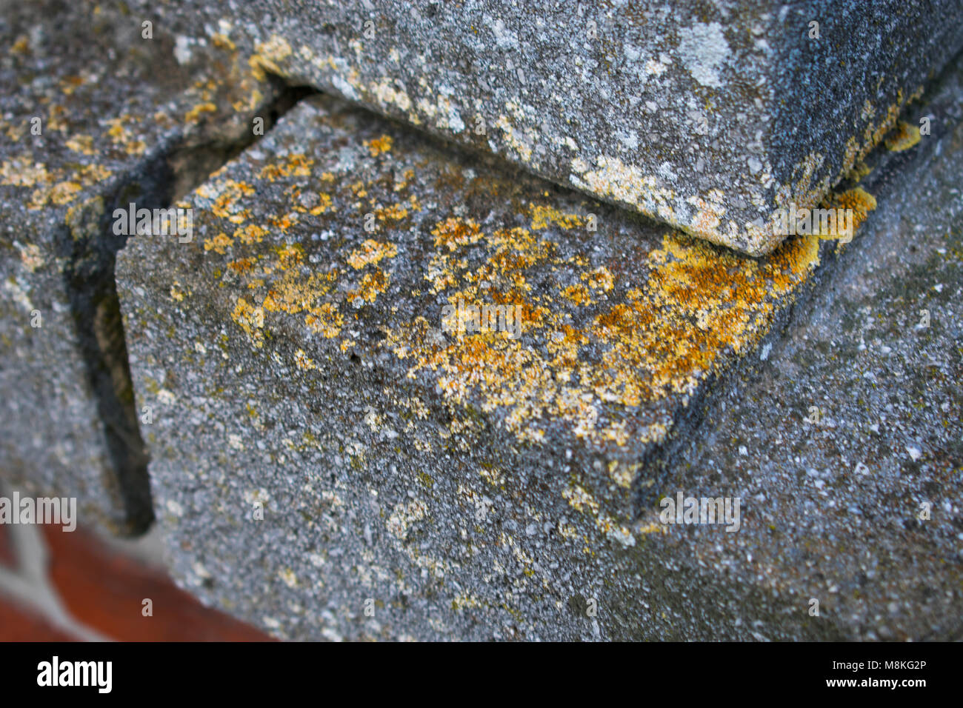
[request] Check whether the red brick located at [125, 592] lies at a greater depth than pixel [531, 518].
[a] No [b] Yes
[reply] b
[request] How much distance separates the camera from pixel [242, 23]?
[a] 287 millimetres [b] 516 millimetres
[reply] a
[request] Let me know the depth of pixel [64, 306].
[a] 70 millimetres [b] 141 millimetres [c] 284 millimetres [d] 573 millimetres
[reply] c
[request] Tell me how far into the scene pixel [41, 232] sits, measured from the camera.
[a] 131 millimetres [b] 62 millimetres [c] 274 millimetres [d] 575 millimetres
[reply] c
[request] how far pixel [41, 232] from the red brick located at [125, 592]
[a] 160 millimetres [b] 318 millimetres [c] 41 millimetres [d] 81 millimetres
[reply] a
[request] How far is pixel [242, 23] to pixel [531, 518]?
[a] 76 millimetres [b] 158 millimetres
[reply] b
